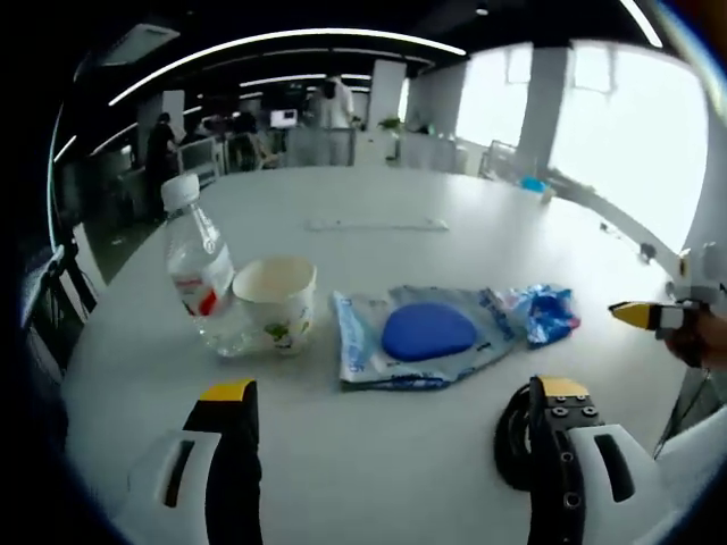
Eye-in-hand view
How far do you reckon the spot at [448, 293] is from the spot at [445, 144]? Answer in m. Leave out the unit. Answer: 1.525
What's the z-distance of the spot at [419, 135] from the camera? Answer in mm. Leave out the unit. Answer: 1371
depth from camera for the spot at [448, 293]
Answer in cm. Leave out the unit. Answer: 30.2
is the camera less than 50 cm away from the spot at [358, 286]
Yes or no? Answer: Yes
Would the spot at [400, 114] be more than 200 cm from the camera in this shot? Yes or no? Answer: Yes
